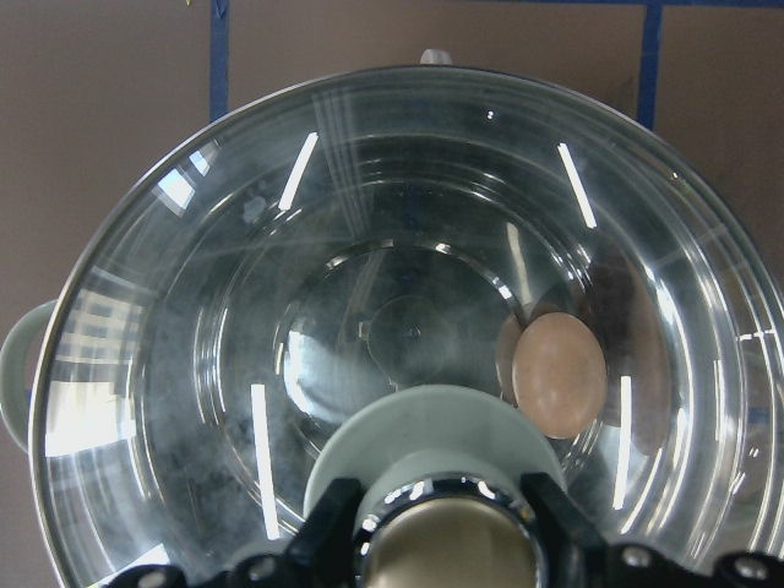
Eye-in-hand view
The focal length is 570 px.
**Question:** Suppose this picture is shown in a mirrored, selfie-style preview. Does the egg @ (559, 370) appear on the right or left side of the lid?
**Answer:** left

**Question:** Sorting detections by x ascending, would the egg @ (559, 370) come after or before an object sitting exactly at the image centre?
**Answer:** after

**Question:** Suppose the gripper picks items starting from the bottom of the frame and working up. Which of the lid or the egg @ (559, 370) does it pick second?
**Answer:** the lid

